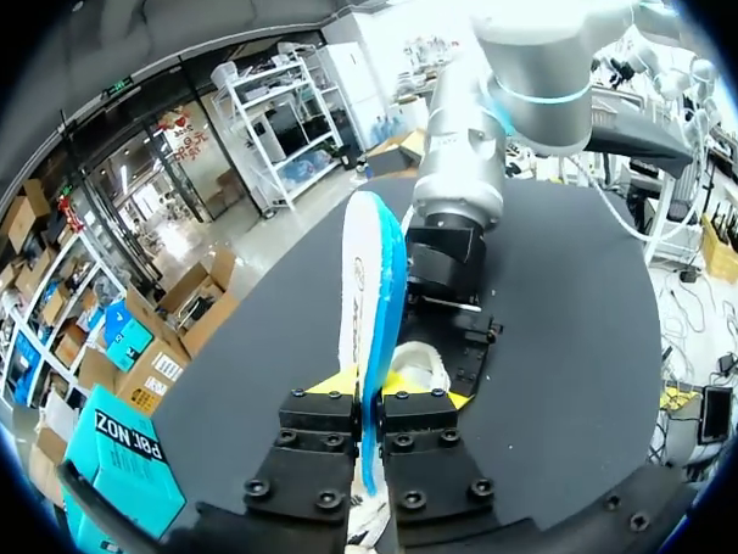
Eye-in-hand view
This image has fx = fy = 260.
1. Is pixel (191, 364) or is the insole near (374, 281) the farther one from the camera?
It's pixel (191, 364).
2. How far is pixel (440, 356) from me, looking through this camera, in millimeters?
Maybe 224mm.
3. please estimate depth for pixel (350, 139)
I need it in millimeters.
Looks like 3414mm.
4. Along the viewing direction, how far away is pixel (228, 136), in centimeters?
244cm, roughly.
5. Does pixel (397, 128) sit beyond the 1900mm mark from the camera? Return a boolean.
true
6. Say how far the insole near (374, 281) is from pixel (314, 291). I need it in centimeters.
Somewhere around 35cm.
